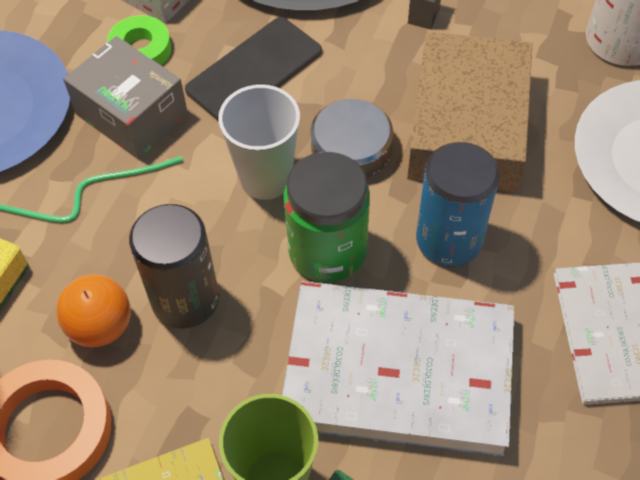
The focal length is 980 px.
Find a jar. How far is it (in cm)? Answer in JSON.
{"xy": [327, 216], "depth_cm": 84.7}
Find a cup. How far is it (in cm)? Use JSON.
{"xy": [259, 127], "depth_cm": 98.4}
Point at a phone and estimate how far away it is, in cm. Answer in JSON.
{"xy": [254, 64], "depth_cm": 107.8}
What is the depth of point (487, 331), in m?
0.890
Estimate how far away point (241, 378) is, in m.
0.898
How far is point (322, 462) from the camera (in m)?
0.857
